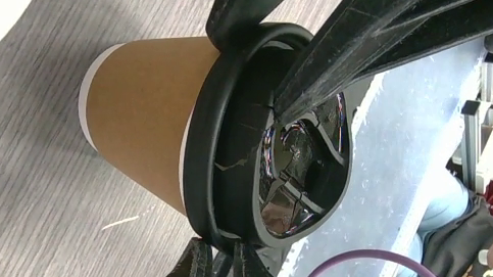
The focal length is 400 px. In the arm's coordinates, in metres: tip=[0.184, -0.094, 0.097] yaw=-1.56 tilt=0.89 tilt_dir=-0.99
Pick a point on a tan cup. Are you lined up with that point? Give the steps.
Tan cup: pixel (141, 86)
Going straight down, the gripper lands at: (92, 180)
Gap right in the picture ≈ -0.002 m
Gap up in the picture ≈ 0.055 m
Picture right, in the arm's axes = (cos(yaw), sin(yaw)) = (cos(-1.56), sin(-1.56)) = (0.011, -1.000)
Picture up, in the arm's axes = (-sin(yaw), cos(yaw)) = (1.000, 0.011)
Move = gap right * picture right + gap up * picture up = -0.002 * (0.011, -1.000) + 0.055 * (1.000, 0.011) = (0.055, 0.003) m
Goal = tip + move = (0.184, -0.094) + (0.055, 0.003) = (0.239, -0.091) m
Length of the move = sqrt(0.055^2 + 0.003^2) = 0.055 m
Lined up (within 0.02 m)? 0.055 >= 0.02, so no
